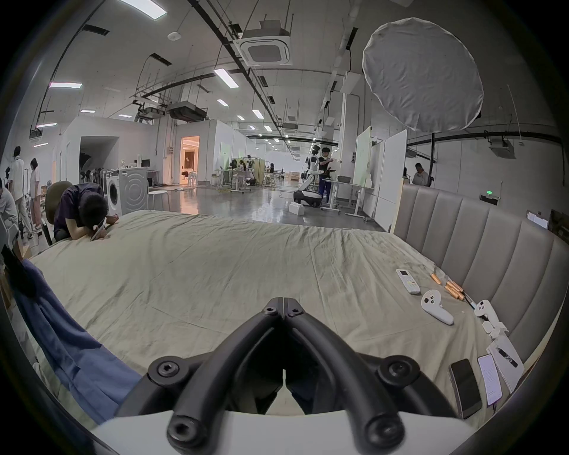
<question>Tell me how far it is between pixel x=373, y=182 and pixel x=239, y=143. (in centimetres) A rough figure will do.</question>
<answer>Approximately 644 cm</answer>
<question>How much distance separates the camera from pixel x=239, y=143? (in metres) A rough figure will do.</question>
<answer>Approximately 7.25 m</answer>
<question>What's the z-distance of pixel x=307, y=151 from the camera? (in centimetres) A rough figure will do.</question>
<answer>Approximately 658 cm</answer>
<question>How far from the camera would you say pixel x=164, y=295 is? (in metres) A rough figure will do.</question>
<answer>Approximately 0.33 m</answer>
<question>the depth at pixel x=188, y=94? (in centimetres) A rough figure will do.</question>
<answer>Approximately 460 cm</answer>
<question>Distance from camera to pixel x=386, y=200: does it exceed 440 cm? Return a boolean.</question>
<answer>False</answer>
